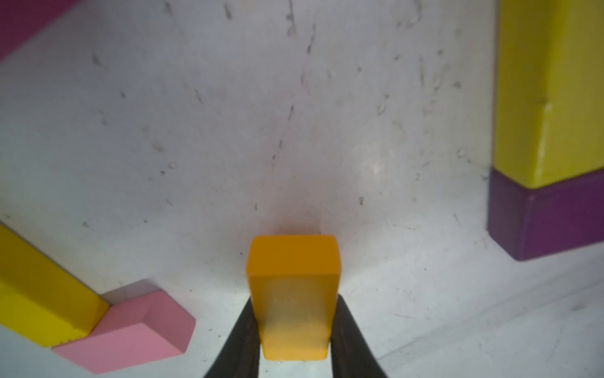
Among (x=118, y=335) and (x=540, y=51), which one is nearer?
(x=540, y=51)

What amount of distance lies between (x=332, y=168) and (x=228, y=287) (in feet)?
0.24

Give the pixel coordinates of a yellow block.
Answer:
[43,294]

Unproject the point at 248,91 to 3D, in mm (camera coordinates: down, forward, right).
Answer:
(-24, 58, -13)

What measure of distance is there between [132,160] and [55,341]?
9.9 centimetres

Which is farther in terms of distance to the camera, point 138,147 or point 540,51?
point 138,147

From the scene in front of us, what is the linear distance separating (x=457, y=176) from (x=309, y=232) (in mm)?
54

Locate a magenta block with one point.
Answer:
(19, 22)

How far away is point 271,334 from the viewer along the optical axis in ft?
0.28

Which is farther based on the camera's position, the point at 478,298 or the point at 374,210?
the point at 478,298

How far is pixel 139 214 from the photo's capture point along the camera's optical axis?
0.260 ft

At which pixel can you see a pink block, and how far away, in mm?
(137, 330), 93 mm

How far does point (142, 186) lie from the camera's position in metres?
0.07

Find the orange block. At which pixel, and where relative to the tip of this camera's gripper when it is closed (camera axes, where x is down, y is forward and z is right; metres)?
[292, 259], offset (-0.028, -0.026, -0.002)

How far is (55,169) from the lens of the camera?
0.231 feet

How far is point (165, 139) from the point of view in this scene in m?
0.07

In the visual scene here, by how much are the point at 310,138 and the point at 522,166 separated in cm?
6.0

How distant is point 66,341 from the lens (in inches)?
3.84

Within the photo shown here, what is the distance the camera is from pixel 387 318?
0.11 m

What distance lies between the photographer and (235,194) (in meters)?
0.07

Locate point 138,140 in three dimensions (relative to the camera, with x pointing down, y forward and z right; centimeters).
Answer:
(-1.3, 6.5, -4.9)
